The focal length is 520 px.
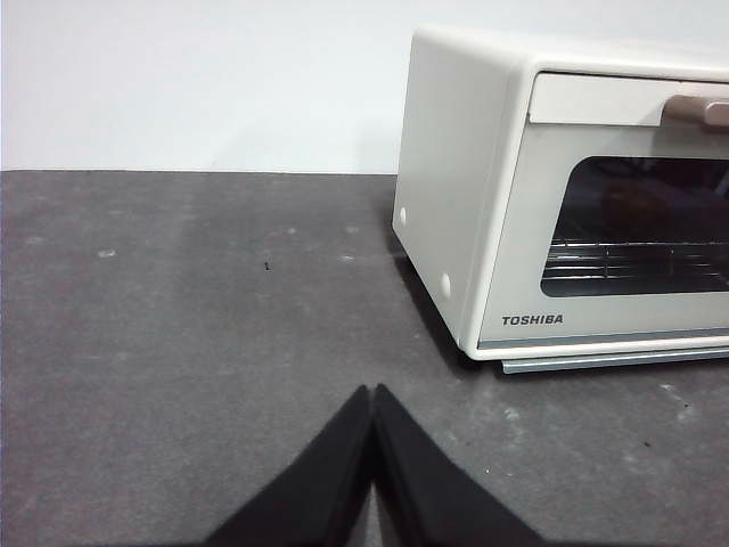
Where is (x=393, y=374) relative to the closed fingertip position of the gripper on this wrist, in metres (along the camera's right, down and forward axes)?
(0.013, 0.039, 0.233)

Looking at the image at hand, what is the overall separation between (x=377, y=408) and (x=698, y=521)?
0.26 metres

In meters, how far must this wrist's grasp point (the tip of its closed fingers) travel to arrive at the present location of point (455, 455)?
0.19

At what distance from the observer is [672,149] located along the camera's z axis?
284mm

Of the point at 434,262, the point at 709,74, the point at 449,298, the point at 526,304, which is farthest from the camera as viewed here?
the point at 434,262

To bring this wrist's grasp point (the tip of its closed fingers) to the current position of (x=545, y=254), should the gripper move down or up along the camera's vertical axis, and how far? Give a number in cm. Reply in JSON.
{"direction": "up", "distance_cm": 4.1}

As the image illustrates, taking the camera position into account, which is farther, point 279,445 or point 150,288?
point 150,288

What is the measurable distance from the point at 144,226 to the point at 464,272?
14.62 inches

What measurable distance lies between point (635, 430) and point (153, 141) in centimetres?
63.8

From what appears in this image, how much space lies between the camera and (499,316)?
1.053 ft

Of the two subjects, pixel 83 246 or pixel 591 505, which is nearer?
pixel 591 505

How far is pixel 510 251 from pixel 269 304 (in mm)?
210

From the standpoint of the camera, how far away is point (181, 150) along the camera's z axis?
0.70 metres

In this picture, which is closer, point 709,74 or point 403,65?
point 709,74

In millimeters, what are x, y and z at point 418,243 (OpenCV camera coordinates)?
(37, -25, 419)

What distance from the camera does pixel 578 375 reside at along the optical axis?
36.9 cm

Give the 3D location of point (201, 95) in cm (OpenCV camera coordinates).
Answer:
(-22.0, -22.9, 66.4)

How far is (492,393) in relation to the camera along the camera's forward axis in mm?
345

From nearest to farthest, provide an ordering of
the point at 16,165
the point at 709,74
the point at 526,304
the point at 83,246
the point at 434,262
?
the point at 709,74 → the point at 526,304 → the point at 434,262 → the point at 83,246 → the point at 16,165

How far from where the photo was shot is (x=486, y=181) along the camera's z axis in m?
0.29

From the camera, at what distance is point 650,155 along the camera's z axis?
283 millimetres

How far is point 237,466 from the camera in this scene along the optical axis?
0.28 metres

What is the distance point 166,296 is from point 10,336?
107mm

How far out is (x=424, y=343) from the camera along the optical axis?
39.0 centimetres

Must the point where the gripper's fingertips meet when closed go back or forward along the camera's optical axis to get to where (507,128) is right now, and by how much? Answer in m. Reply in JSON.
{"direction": "forward", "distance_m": 0.141}

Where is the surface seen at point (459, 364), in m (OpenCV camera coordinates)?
(0.062, 0.065, 0.371)

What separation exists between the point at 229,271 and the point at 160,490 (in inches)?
9.23
